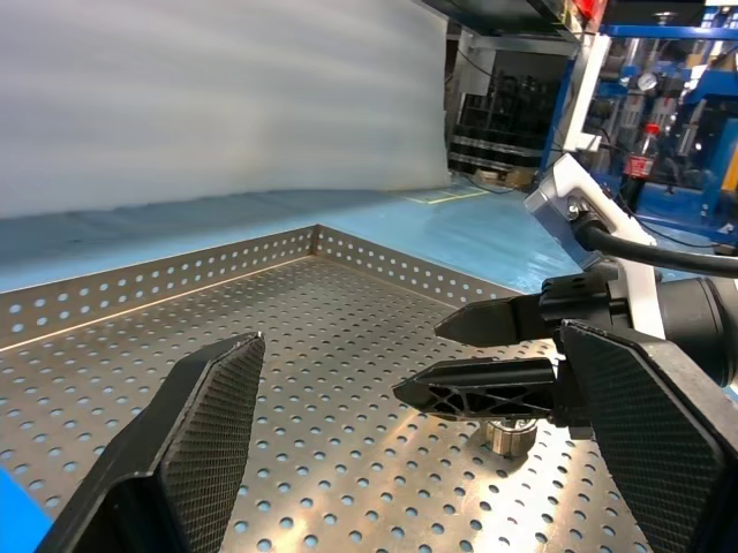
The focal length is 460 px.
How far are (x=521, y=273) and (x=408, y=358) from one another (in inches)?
12.79

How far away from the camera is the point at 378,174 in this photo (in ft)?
3.404

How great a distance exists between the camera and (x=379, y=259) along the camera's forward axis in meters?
0.522

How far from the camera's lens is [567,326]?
0.105 metres

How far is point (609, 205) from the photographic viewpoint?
18.0 cm

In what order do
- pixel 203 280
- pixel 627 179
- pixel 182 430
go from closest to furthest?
1. pixel 182 430
2. pixel 203 280
3. pixel 627 179

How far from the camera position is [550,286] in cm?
22.0

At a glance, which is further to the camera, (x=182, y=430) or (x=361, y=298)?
(x=361, y=298)

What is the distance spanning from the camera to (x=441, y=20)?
104.0 centimetres

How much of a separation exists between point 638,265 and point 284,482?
0.195 metres

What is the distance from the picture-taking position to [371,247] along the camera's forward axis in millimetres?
526

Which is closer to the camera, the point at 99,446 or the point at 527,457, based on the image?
the point at 99,446

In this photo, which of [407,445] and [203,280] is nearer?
[407,445]

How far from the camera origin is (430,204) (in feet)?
3.199

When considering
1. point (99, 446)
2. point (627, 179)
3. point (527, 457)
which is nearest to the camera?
point (99, 446)

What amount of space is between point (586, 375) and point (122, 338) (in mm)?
329

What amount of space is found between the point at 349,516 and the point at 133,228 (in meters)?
0.462

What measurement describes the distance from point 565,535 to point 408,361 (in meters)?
0.164

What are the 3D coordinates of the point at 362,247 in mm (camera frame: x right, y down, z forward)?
(-9, -40, 532)

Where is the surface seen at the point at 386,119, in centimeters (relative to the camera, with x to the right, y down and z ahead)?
(3.6, -35.8, 99.6)

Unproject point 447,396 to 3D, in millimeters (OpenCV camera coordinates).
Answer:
(39, 58, 226)

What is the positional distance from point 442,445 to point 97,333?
0.260m

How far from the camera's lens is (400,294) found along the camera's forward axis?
495mm
